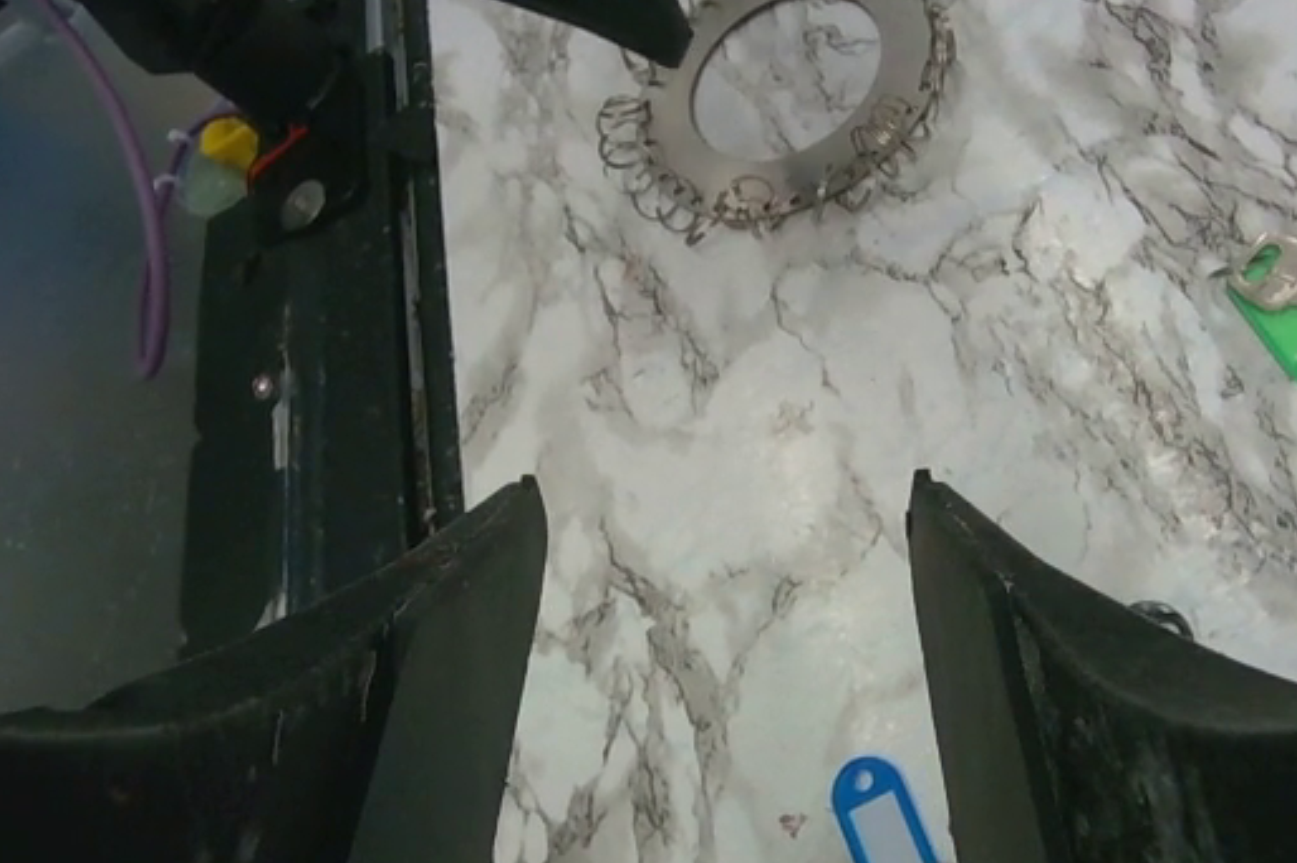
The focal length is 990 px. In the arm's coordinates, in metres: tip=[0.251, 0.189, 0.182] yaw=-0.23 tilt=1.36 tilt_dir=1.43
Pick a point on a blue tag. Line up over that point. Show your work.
Blue tag: pixel (884, 828)
Going straight down, the gripper lands at: (972, 682)
Offset right in the image ≈ -0.028 m
Offset up in the image ≈ -0.038 m
Image right, in the arm's axes = (cos(yaw), sin(yaw)) = (cos(-0.23), sin(-0.23)) = (0.974, -0.228)
Image up, in the arm's axes = (-sin(yaw), cos(yaw)) = (0.228, 0.974)
Move = offset right * image right + offset up * image up = -0.028 * (0.974, -0.228) + (-0.038) * (0.228, 0.974) = (-0.036, -0.031) m
Goal = tip + move = (0.251, 0.189) + (-0.036, -0.031) = (0.215, 0.158) m
Distance to move = sqrt((-0.036)^2 + (-0.031)^2) = 0.048 m
Lined up already (within 0.02 m)? 0.048 >= 0.02, so no
